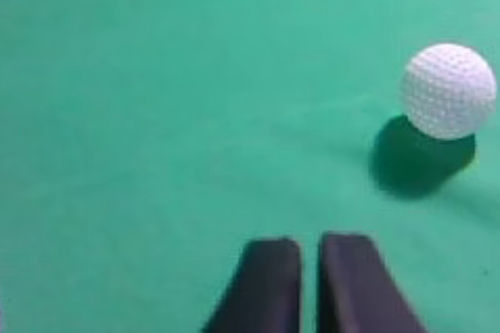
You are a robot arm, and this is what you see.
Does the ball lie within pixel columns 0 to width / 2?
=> No.
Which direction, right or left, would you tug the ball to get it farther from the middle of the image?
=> Right.
